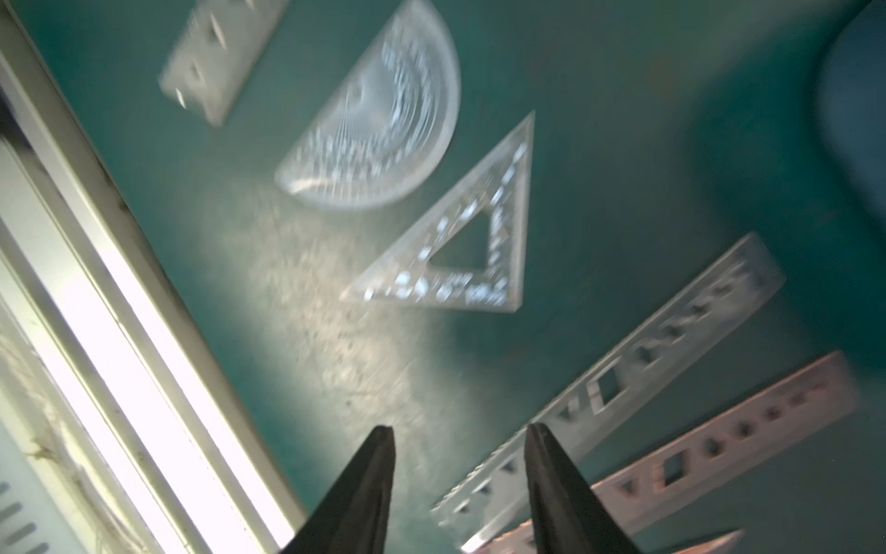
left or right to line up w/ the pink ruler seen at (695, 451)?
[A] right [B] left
A
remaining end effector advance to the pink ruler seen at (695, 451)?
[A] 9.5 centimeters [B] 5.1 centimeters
B
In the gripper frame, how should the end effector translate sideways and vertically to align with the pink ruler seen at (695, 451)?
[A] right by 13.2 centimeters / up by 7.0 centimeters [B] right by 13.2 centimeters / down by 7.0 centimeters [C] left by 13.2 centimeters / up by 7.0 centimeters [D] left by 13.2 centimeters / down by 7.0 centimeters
B
